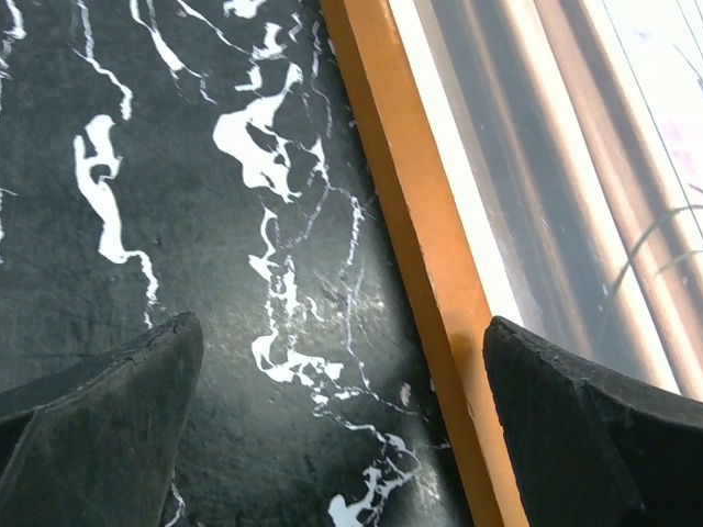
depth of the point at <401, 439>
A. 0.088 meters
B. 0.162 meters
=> B.
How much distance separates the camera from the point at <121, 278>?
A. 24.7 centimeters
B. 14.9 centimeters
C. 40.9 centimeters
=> B.
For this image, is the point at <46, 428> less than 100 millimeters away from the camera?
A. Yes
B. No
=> A.
